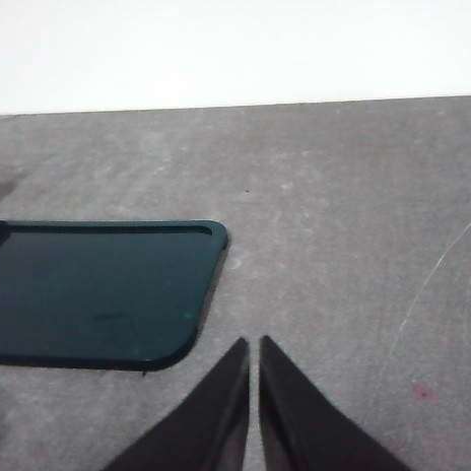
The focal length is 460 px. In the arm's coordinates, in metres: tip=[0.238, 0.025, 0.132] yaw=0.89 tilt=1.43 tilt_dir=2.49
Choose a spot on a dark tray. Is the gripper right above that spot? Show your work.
Dark tray: at (71, 288)
Spot straight below the gripper: below the image
Error right in the image ≈ -0.151 m
Error up in the image ≈ 0.190 m
Image right, in the arm's axes = (cos(yaw), sin(yaw)) = (cos(0.89), sin(0.89)) = (0.629, 0.777)
Image up, in the arm's axes = (-sin(yaw), cos(yaw)) = (-0.777, 0.629)
Move = error right * image right + error up * image up = -0.151 * (0.629, 0.777) + 0.190 * (-0.777, 0.629) = (-0.243, 0.002) m
Goal = tip + move = (0.238, 0.025) + (-0.243, 0.002) = (-0.005, 0.027) m
Distance to move = sqrt((-0.243)^2 + 0.002^2) = 0.243 m
Lined up (within 0.02 m)? 0.243 >= 0.02, so no
